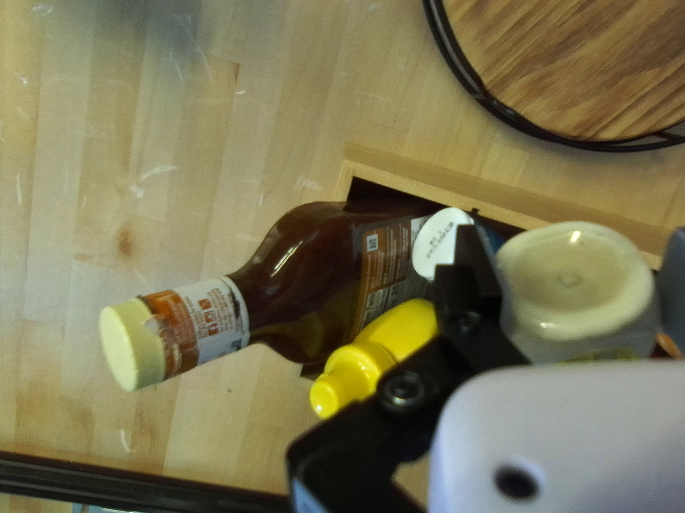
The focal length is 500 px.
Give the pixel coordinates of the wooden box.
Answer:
(501, 199)

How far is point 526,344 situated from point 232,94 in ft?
0.81

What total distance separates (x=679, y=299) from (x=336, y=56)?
0.24 meters

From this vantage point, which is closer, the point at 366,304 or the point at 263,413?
the point at 366,304

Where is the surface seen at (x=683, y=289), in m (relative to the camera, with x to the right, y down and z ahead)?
(0.100, 0.010, 0.140)

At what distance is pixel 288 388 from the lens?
396 mm

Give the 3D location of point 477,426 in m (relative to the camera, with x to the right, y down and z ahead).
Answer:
(0.022, 0.028, 0.081)

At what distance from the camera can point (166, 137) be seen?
32.7 centimetres

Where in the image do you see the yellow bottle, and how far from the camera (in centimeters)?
[392,340], 26.0 centimeters

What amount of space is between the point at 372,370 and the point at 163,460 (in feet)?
0.86

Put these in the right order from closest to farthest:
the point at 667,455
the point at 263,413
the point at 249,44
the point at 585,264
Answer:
1. the point at 667,455
2. the point at 585,264
3. the point at 249,44
4. the point at 263,413

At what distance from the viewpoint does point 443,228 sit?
0.26 metres

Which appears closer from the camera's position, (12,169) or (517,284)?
(517,284)

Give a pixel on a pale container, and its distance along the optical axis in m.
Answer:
(578, 285), 0.152 m

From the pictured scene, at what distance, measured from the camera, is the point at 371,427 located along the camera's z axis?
103mm

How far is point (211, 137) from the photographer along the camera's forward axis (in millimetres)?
327

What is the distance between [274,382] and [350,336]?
14.4 cm

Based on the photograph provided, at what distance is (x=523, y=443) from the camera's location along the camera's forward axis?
76 millimetres

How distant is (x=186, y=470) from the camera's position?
0.42 meters

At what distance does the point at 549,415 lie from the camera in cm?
8.0
